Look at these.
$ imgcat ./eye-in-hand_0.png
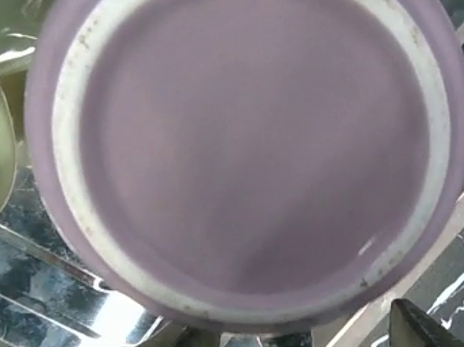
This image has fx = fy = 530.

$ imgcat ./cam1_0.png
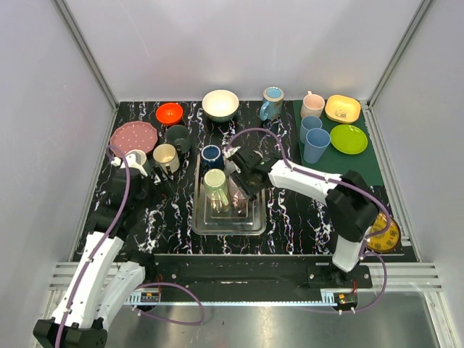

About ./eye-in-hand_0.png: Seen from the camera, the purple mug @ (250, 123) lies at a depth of 3.7 inches.
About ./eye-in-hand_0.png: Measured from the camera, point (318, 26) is 3.5 inches away.
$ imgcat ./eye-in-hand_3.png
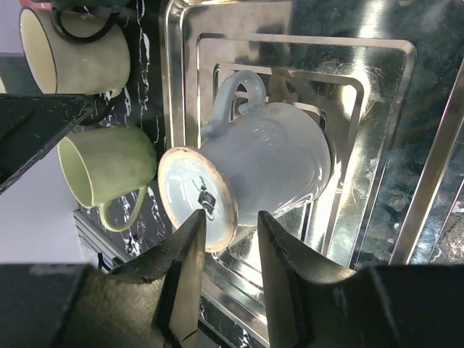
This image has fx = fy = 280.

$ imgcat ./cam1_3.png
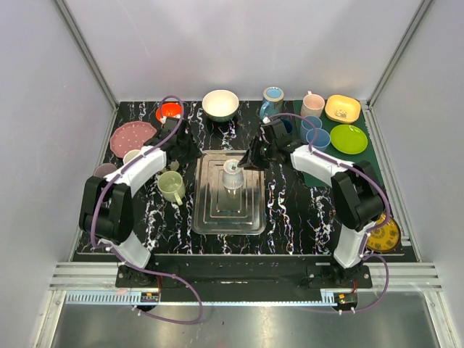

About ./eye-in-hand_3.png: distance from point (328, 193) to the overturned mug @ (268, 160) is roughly 2.7 inches
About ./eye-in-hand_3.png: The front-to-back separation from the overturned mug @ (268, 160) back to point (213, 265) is 7.0 inches.
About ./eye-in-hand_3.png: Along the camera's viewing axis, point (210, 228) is 6.3 inches out.
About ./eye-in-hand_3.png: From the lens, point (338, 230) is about 8.5 inches away.
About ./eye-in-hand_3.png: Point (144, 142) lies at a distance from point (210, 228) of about 8.6 inches.
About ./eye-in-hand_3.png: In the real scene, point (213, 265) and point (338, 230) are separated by 7.2 inches, point to point.
